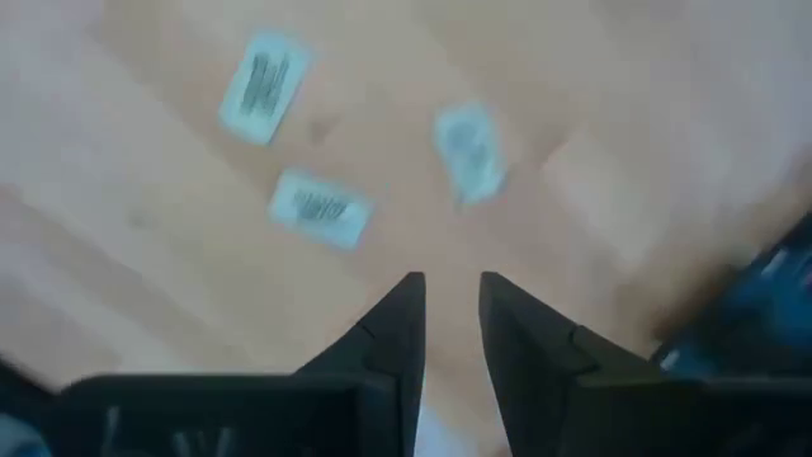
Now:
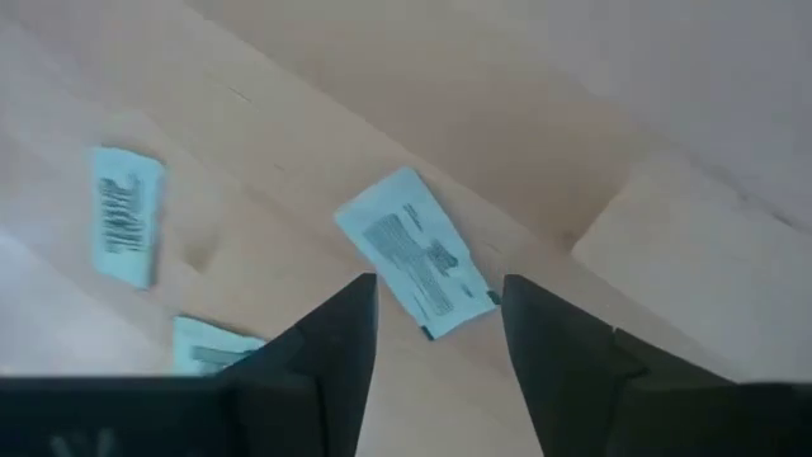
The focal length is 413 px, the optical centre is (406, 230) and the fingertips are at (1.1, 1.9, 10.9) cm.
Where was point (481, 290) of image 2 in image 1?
[497, 176]
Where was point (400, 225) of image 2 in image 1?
[468, 129]
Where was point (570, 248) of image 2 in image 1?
[544, 161]
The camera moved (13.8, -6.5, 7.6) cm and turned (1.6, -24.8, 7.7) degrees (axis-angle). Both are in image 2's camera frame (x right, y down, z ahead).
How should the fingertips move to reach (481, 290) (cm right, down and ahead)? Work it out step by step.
Match in image 1: (497, 176)
Lens distortion: small
Corrected for the turn = (497, 176) rotated by (-1.6, 24.8, -7.7) degrees = (708, 149)
Shift in x = 708 - 481 = 227 px
Pixels from centre = 708 - 406 = 302 px
Depth = (focal length * move right - pixels from centre * move ahead) / shift = (413 * 13.8 - 302 * 7.6) / 227 = (5699.4 - 2295.2) / 227 = 3404.2 / 227 = 15.0 cm
Right of the camera = (x - centre x) * depth / focal length = (481 - 406) * 15.0 / 413 = 2.7 cm
Down from the camera = (y - centre y) * depth / focal length = (290 - 230) * 15.0 / 413 = 2.2 cm
Offset = (right, down, depth) - fingertips = (2.7, 2.2, 15.0) - (1.1, 1.9, 10.9) = (1.6, 0.3, 4.1) cm
Would the fingertips close on that exact spot? no
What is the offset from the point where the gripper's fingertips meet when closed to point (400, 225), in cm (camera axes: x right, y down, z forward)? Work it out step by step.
Match in image 1: (468, 129)
Lens distortion: small
Corrected for the turn = (468, 129) rotated by (-1.6, 24.8, -7.7) degrees = (658, 103)
Shift in x = 658 - 400 = 258 px
Pixels from centre = 658 - 406 = 252 px
Depth = (focal length * move right - pixels from centre * move ahead) / shift = (413 * 13.8 - 252 * 7.6) / 258 = (5699.4 - 1915.2) / 258 = 3784.2 / 258 = 14.7 cm
Right of the camera = (x - centre x) * depth / focal length = (400 - 406) * 14.7 / 413 = -0.2 cm
Down from the camera = (y - centre y) * depth / focal length = (225 - 230) * 14.7 / 413 = -0.2 cm
Offset = (right, down, depth) - fingertips = (-0.2, -0.2, 14.7) - (1.1, 1.9, 10.9) = (-1.3, -2.1, 3.8) cm
Would the fingertips close on that exact spot? no
